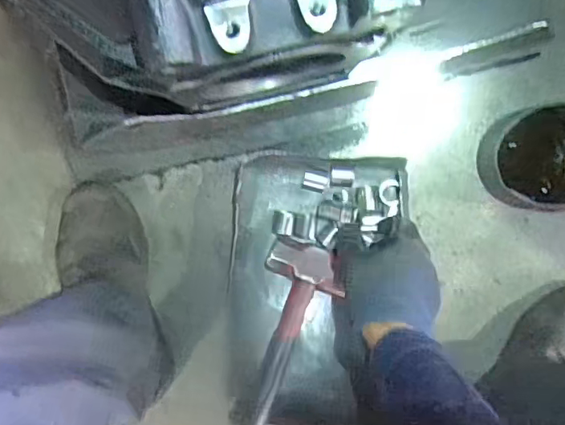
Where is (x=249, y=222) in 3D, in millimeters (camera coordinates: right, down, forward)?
(-39, 12, 616)

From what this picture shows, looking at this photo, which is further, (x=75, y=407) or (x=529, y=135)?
(x=529, y=135)

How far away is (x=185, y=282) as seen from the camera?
24.97 inches

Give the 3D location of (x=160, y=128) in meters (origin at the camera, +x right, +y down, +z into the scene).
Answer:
(-0.140, -0.097, 0.604)

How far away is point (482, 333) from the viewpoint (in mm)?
613

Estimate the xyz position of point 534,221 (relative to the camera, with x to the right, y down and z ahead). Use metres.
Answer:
(0.290, 0.010, 0.605)

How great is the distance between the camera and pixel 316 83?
49.7 centimetres

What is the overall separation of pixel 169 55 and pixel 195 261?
14.83 inches

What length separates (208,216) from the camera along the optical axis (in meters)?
0.629

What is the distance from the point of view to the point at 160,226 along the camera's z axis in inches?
24.97

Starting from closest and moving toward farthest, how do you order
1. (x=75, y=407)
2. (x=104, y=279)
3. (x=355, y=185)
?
(x=75, y=407)
(x=104, y=279)
(x=355, y=185)

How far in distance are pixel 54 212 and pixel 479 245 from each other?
19.99 inches

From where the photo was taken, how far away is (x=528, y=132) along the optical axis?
59.7 centimetres

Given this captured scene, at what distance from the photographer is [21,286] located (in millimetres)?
634

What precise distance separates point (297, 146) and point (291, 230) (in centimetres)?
10.0

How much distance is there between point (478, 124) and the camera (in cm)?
61.1

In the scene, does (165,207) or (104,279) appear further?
(165,207)

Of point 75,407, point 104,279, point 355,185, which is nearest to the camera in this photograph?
point 75,407

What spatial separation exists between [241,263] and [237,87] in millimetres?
233

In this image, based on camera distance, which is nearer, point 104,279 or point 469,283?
point 104,279

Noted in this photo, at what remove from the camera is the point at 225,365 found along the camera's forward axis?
0.616 meters

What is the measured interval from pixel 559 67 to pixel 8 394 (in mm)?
618

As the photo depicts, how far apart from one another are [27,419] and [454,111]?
0.516 metres
